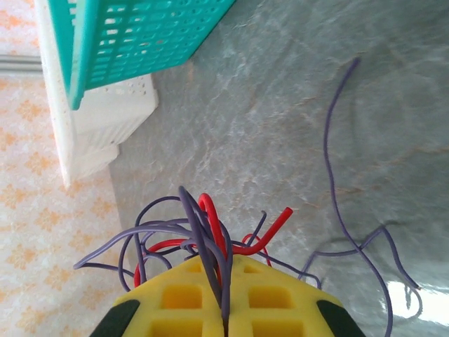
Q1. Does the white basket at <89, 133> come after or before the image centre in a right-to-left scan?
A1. after

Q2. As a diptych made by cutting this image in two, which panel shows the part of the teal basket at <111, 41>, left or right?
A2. left

